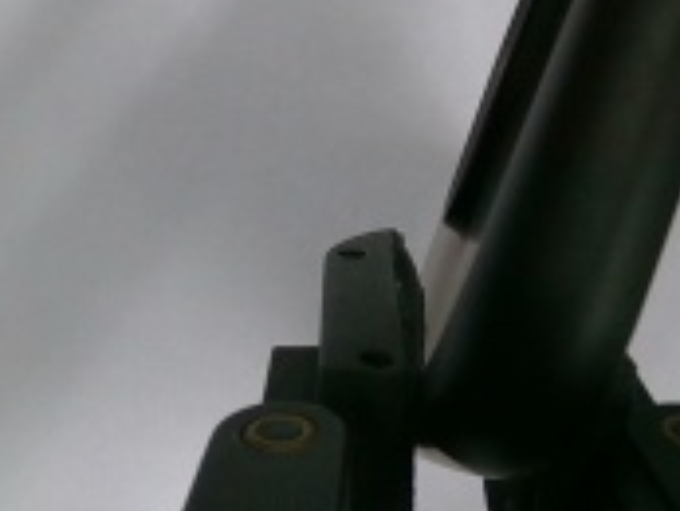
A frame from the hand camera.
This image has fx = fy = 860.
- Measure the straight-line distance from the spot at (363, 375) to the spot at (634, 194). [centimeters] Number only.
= 3.1
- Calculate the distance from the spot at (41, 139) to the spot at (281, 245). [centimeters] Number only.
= 5.9
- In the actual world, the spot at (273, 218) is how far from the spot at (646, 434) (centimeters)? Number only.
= 14.6
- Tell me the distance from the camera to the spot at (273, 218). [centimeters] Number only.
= 21.1
